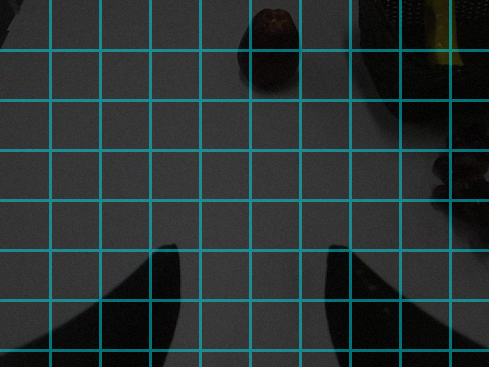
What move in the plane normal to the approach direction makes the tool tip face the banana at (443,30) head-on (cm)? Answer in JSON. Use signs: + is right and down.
{"right_cm": 21.2, "down_cm": -7.3}

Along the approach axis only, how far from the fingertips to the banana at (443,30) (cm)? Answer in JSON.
{"value_cm": 34.5}

